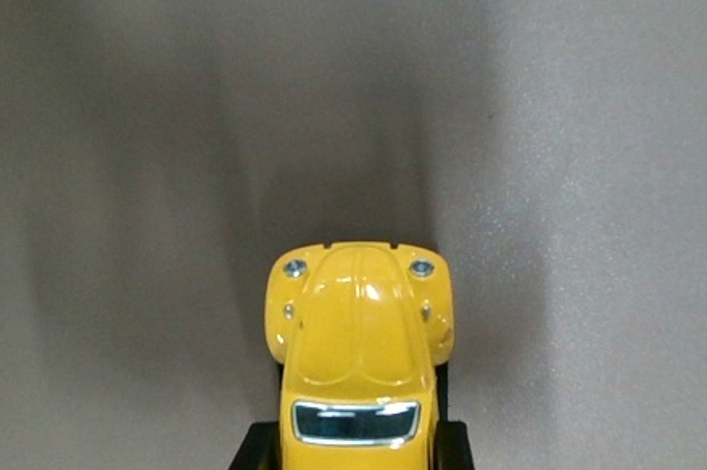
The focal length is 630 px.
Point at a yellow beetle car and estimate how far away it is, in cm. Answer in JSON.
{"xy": [358, 314], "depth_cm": 13.3}
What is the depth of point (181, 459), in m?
0.18
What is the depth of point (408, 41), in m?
0.16
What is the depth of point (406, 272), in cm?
14.1
